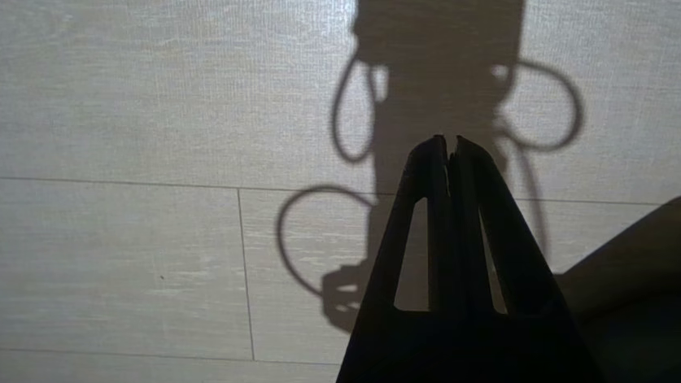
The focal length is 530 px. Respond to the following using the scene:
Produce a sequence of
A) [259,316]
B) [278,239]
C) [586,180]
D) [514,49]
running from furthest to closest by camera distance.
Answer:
1. [259,316]
2. [278,239]
3. [586,180]
4. [514,49]

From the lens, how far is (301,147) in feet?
1.516

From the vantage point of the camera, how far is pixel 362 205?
47.8cm

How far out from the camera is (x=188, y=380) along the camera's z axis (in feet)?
1.942

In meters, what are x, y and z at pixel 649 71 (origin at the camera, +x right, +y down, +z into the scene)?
(0.251, -0.097, 0.400)

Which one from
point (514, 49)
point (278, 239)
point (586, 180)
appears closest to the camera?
point (514, 49)

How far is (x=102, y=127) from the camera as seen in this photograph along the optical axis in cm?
47.7

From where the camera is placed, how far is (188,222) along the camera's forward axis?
506mm

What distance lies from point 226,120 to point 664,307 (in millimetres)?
433

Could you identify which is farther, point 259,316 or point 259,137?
point 259,316

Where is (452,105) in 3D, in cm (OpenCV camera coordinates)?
(9.4, -7.2, 43.1)

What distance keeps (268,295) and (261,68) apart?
0.731 ft

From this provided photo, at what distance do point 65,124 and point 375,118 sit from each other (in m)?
0.268

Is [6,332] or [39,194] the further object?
[6,332]

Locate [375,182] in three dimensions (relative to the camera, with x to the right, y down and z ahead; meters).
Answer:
(0.032, -0.008, 0.467)

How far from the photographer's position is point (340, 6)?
410 millimetres

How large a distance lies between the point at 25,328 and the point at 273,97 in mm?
373

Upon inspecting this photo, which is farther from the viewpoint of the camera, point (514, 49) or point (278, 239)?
point (278, 239)

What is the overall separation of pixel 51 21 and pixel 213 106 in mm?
140

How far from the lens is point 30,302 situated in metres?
0.570

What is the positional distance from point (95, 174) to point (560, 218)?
0.421 meters

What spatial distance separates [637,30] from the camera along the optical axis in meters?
0.389

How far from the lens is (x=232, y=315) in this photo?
548 mm
